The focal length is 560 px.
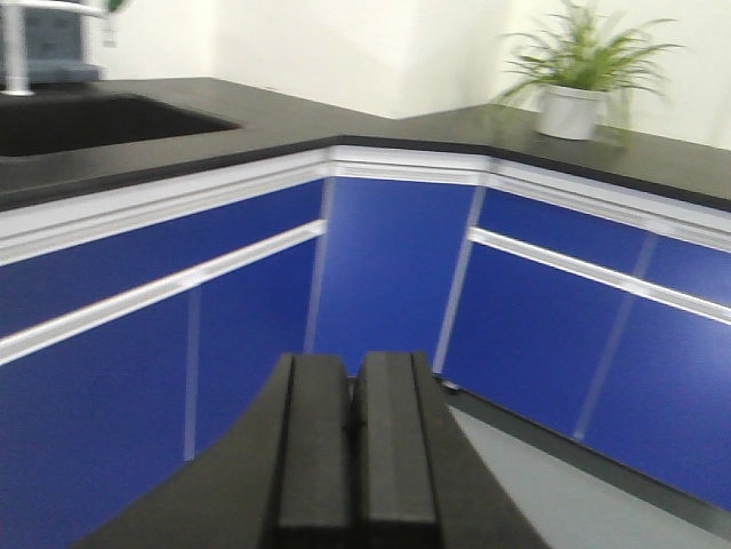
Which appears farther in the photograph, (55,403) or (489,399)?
(489,399)

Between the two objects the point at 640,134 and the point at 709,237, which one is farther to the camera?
the point at 640,134

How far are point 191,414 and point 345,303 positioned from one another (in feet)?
1.62

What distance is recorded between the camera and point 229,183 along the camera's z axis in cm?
103.7

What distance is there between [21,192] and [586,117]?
4.278 ft

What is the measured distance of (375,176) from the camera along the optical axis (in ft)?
4.37

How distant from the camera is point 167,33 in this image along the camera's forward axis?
1595 mm

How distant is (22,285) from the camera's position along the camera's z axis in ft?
2.50

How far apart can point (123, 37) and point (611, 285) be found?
1.37m

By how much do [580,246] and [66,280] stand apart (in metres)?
1.07

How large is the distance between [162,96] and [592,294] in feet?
3.70

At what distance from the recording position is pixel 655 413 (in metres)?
1.34

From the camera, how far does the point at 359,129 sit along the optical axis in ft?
4.36

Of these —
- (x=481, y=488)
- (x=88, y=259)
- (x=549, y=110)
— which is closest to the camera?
(x=481, y=488)

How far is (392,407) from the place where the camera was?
96mm

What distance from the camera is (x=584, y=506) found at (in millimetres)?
1329

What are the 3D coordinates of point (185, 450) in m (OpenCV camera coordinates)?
(-0.337, 0.412, 1.170)

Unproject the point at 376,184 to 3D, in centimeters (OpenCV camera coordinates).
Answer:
(6.2, -15.5, 134.8)

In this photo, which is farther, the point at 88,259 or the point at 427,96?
the point at 427,96

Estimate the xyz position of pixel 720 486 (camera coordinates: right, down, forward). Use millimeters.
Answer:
(858, 549, 1313)

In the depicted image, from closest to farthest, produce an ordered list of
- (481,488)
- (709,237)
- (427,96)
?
(481,488) → (709,237) → (427,96)

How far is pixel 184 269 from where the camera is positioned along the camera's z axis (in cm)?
100.9

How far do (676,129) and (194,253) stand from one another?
5.029ft
